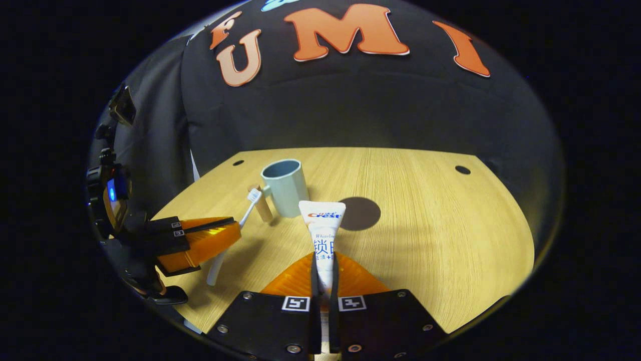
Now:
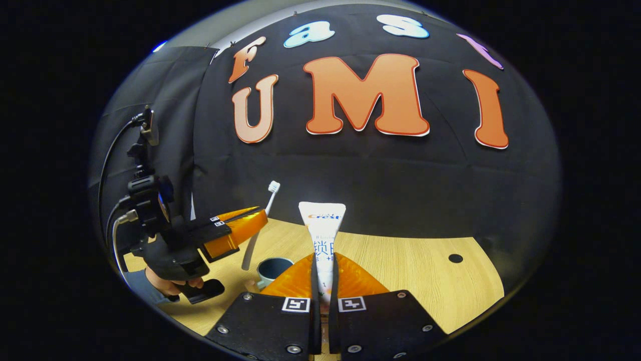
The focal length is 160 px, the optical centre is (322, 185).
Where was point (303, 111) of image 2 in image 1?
[288, 47]
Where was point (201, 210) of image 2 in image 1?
[202, 162]
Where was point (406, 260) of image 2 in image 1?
[411, 165]
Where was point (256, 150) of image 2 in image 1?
[248, 88]
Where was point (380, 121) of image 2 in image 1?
[362, 45]
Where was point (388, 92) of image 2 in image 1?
[365, 26]
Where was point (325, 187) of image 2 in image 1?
[321, 106]
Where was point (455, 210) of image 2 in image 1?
[450, 123]
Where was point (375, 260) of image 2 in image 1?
[381, 165]
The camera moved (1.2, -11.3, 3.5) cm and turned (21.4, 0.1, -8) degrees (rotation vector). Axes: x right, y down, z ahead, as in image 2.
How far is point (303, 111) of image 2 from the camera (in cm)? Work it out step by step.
In image 1: (288, 47)
Lens distortion: too large to triangulate
Estimated depth ≈ 46.1 cm
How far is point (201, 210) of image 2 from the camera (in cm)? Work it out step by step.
In image 1: (202, 162)
Lens distortion: too large to triangulate
Estimated depth ≈ 73.6 cm
